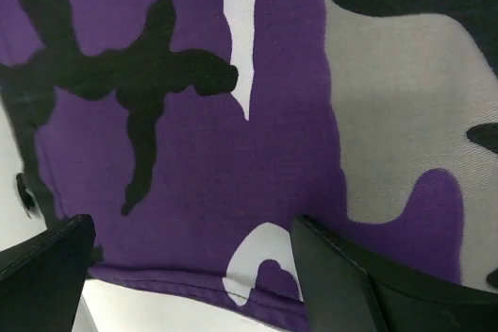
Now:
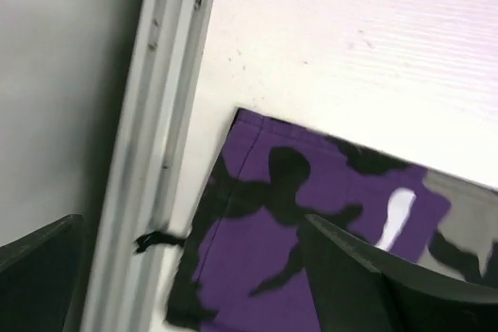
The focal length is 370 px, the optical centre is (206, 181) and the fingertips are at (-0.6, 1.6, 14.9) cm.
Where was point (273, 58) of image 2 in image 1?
out of view
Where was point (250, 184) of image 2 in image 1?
[31, 64]
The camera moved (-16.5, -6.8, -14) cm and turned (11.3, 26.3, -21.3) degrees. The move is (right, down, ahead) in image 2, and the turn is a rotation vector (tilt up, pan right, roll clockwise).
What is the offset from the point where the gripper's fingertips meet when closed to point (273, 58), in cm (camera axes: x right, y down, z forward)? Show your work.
Same point in image 1: out of view, so can't triangulate
Depth by eye ≈ 26.1 cm
Right of the camera = (x - centre x) * depth / focal length = (273 - 206) * 26.1 / 370 = 4.7 cm
Down from the camera = (y - centre y) * depth / focal length = (58 - 181) * 26.1 / 370 = -8.7 cm
From the fingertips = (right, down, depth) - fingertips = (4.7, -8.7, 26.1) - (-0.6, 1.6, 14.9) = (5.3, -10.3, 11.2) cm
Would the fingertips close on that exact spot? no
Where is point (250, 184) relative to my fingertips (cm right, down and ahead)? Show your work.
Same point in image 1: (31, 64)
Lens distortion: small
Without the rotation = (31, 64) rotated by (-11.3, -26.3, 21.3) degrees = (-157, 4)
Parallax in x = -157 - 250 = -407 px
Pixels from centre = -157 - 206 = -363 px
Depth = (focal length * move right - pixels from centre * move ahead) / parallax = (370 * (-16.5) - (-363) * (-14)) / (-407) = (-6105 - 5082) / (-407) = -11187 / (-407) = 27.5 cm
Right of the camera = (x - centre x) * depth / focal length = (250 - 206) * 27.5 / 370 = 3.3 cm
Down from the camera = (y - centre y) * depth / focal length = (184 - 181) * 27.5 / 370 = 0.2 cm
From the fingertips = (right, down, depth) - fingertips = (3.3, 0.2, 27.5) - (-0.6, 1.6, 14.9) = (3.9, -1.4, 12.6) cm
Would the fingertips close on that exact spot? no
